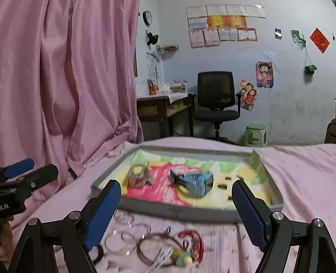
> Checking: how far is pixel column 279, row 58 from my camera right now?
Pixel column 279, row 58 sits about 1.60 m away.
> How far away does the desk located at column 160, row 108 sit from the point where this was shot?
About 1.10 m from the camera.
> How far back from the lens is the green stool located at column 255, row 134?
1.73 m, roughly.
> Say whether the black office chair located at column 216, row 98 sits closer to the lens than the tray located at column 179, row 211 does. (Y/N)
N.
